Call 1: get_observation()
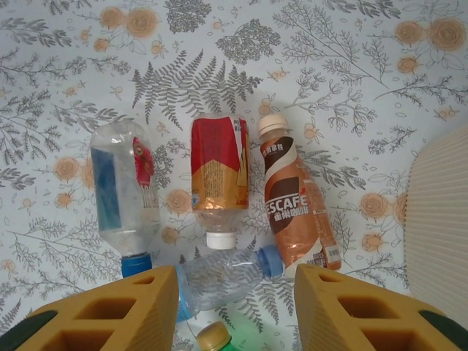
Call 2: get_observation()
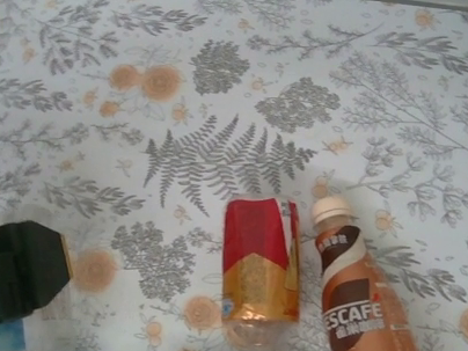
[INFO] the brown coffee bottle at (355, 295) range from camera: 308 mm
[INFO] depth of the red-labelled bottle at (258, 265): 322 mm
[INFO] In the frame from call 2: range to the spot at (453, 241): 364 mm
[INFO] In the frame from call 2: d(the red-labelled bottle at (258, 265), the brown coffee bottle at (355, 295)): 69 mm
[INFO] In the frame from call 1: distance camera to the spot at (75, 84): 362 mm
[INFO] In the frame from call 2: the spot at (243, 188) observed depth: 408 mm
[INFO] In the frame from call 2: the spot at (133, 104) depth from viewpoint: 460 mm
